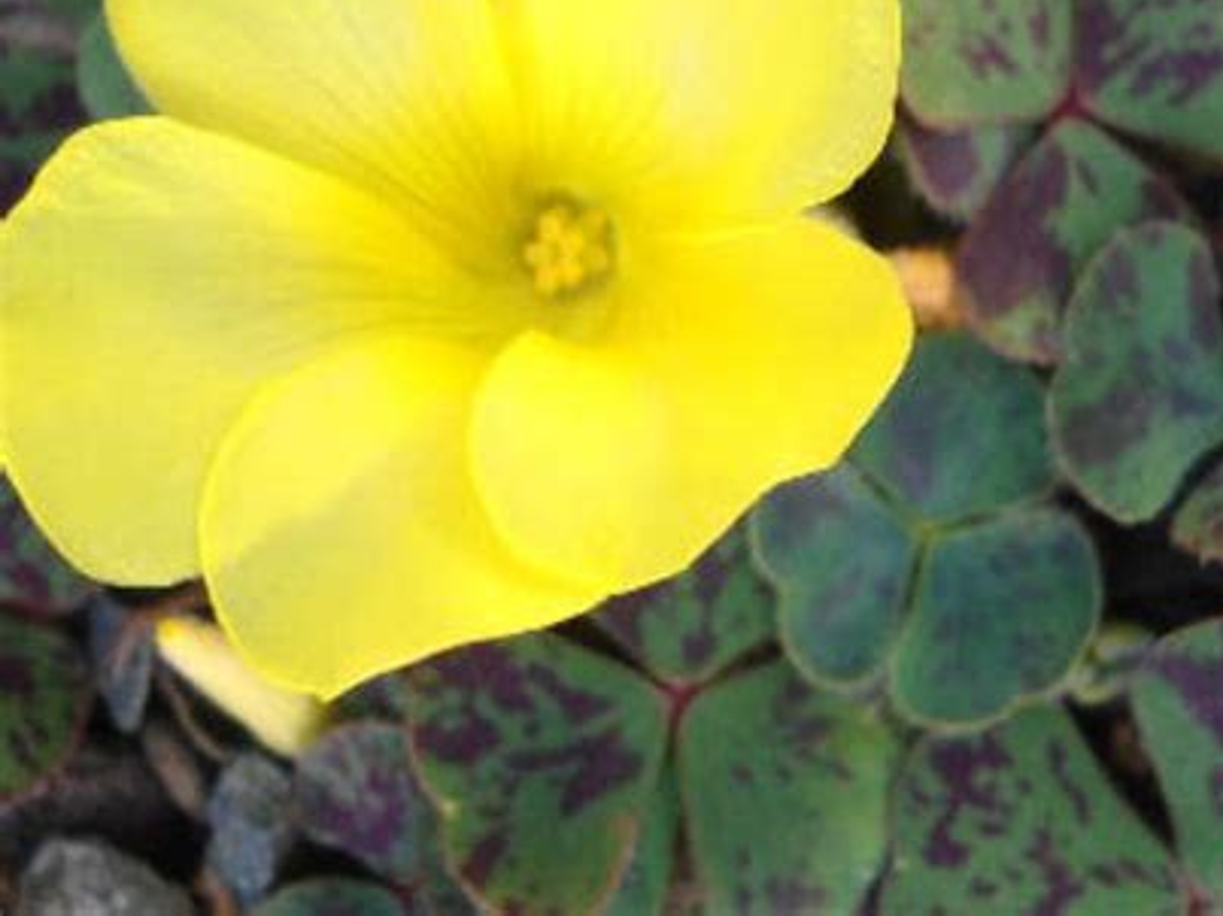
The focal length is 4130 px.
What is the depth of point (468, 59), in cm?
18.6
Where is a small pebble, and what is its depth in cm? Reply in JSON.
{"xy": [250, 826], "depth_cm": 23.8}
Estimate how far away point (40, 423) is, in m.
0.185
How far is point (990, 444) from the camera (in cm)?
22.3
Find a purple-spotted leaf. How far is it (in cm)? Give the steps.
Pixel: (1145, 371)
Edges: (1121, 520), (1163, 222)
Apparent span = √((1163 − 1121)² + (520 − 222)²) = 301 px
True span ≈ 1.6 cm
Depth = focal length × true span / apparent span = 4130 × 1.6 / 301 = 22.0 cm
